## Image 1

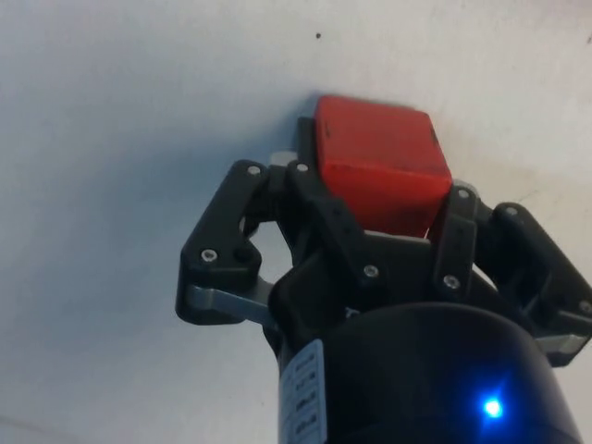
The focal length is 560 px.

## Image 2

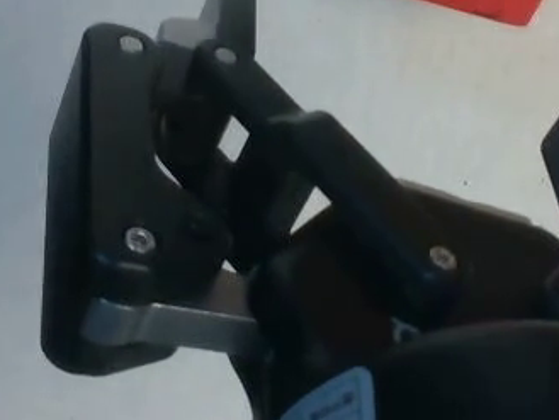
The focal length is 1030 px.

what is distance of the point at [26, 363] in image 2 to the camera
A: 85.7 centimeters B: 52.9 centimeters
B
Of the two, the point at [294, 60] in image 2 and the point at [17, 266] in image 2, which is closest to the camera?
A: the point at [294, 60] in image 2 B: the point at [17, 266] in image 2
A
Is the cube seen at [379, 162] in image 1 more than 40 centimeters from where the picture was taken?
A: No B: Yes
A
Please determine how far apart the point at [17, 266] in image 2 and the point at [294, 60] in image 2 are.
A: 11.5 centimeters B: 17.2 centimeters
B
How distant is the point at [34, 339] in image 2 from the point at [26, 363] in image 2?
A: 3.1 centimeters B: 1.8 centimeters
B
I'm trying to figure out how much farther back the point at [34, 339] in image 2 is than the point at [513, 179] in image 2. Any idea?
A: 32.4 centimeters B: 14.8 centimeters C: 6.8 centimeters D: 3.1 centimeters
C
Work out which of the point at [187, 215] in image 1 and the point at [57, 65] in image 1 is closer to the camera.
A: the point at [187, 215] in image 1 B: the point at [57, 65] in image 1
B
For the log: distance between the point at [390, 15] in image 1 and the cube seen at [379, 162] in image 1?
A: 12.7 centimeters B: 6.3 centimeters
B
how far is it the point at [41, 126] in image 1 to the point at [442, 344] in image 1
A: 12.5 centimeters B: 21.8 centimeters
B
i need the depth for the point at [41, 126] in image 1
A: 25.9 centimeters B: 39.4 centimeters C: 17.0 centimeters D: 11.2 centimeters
A
